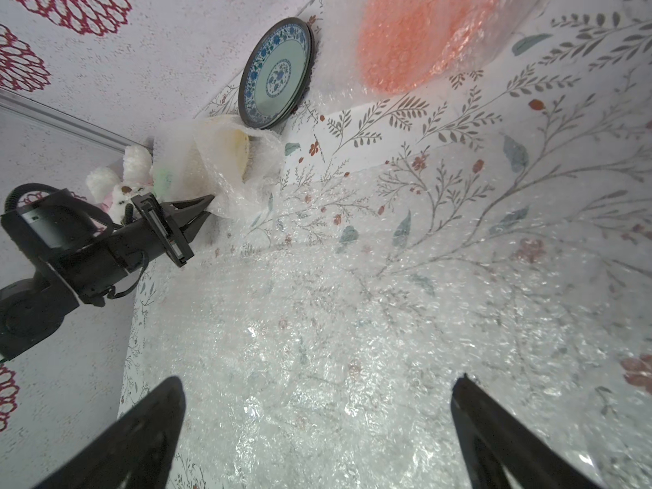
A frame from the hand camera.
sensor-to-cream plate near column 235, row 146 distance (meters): 0.376
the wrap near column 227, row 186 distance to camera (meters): 0.373
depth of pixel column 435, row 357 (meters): 0.212
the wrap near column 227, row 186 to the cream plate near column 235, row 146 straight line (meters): 0.053
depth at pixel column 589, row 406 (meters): 0.157
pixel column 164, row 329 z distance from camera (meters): 0.540
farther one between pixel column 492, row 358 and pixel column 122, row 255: pixel column 122, row 255
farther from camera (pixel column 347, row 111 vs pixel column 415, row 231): pixel column 347, row 111
